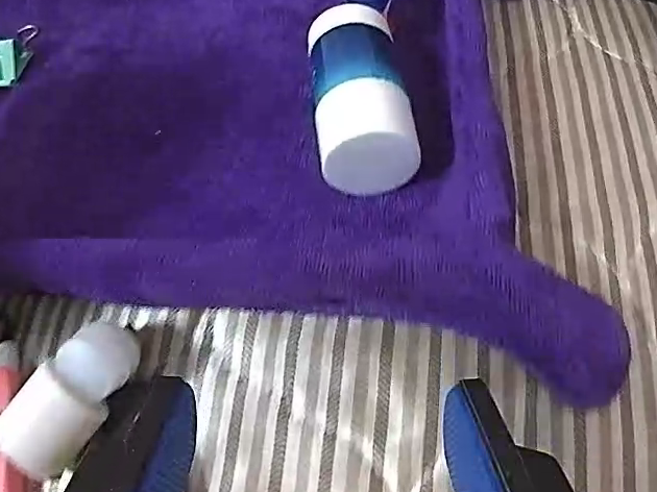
**Question:** If I tell a helper to swap the small white bottle near x=73, y=403 with the blue-and-white bottle near x=360, y=96, in which direction would they carry the small white bottle near x=73, y=403 across the image, right or left?
**Answer:** right

**Question:** If you read the image row by row starting at the top edge, which of the small white bottle near x=73, y=403 or the blue-and-white bottle near x=360, y=96 comes up first?
**Answer:** the blue-and-white bottle

**Question:** Viewing this photo on a small screen that starts at the top and scrolls down, which of the blue-and-white bottle near x=360, y=96 or the small white bottle near x=73, y=403 comes into view last?
**Answer:** the small white bottle

**Question:** If I add a logo on one half, which half makes it overlap the small white bottle near x=73, y=403, left or right?
**Answer:** left

